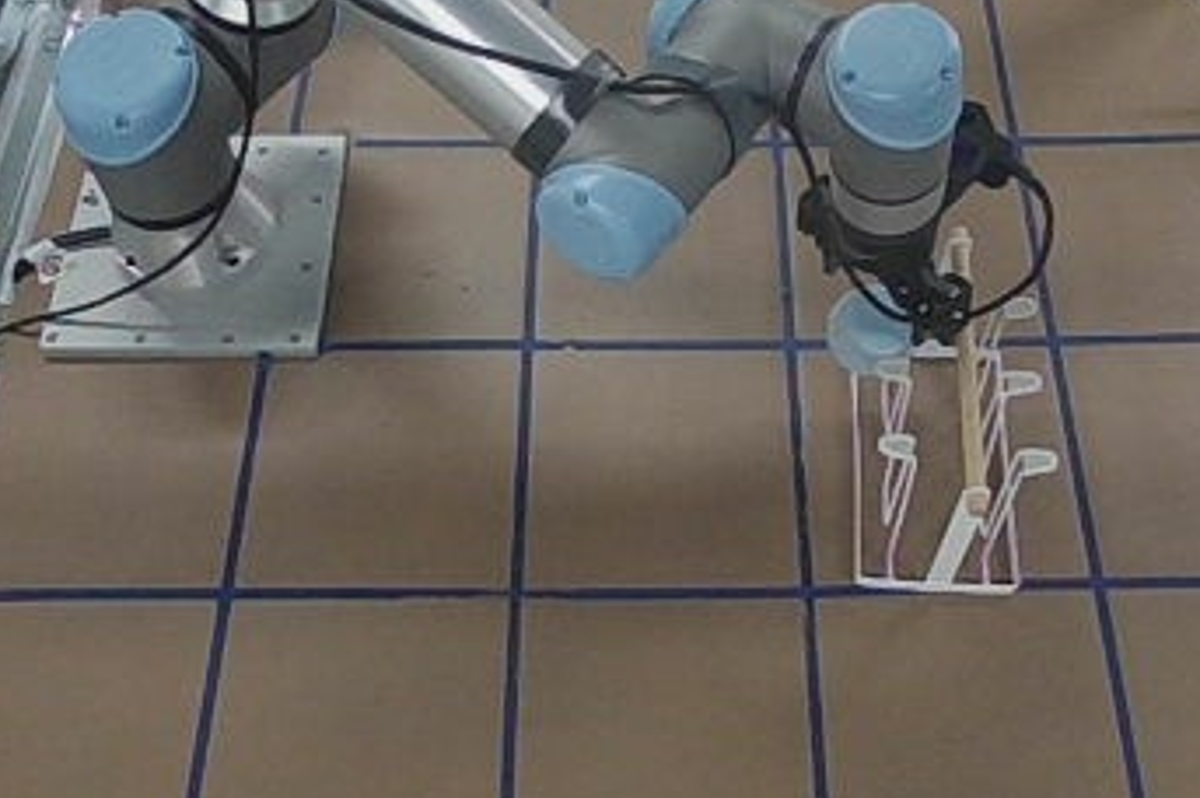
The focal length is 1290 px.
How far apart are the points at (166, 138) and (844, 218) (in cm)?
55.8
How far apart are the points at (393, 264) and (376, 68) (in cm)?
25.2
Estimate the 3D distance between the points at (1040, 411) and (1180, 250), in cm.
23.4
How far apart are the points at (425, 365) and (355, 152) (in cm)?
26.4
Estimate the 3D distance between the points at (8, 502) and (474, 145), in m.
0.542
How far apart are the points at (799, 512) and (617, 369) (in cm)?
21.2
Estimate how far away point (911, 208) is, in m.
0.819
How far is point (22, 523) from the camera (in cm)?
109.0
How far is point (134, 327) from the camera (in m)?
1.178
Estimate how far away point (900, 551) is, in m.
1.071
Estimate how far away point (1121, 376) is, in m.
1.157
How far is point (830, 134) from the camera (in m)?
0.769
